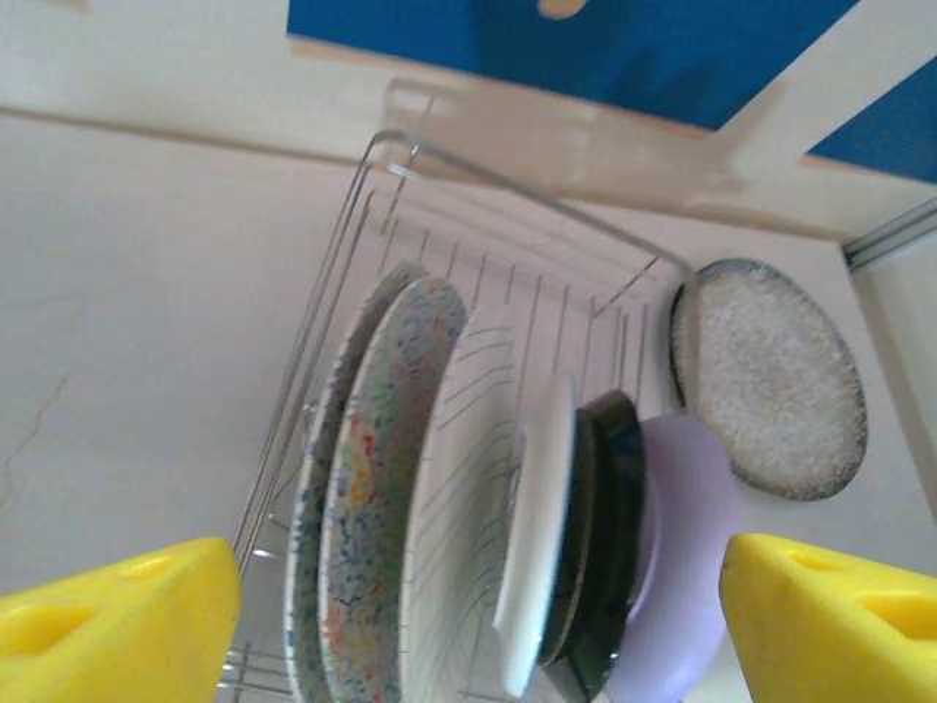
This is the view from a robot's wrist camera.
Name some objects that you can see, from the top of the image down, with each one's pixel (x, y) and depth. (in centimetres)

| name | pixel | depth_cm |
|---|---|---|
| metal wire dish rack | [586, 295] | 59.4 |
| gray speckled plate | [781, 388] | 63.9 |
| white plate | [539, 514] | 29.4 |
| black plate | [579, 526] | 31.5 |
| black plate | [584, 631] | 30.8 |
| colorful speckled plate | [303, 658] | 23.3 |

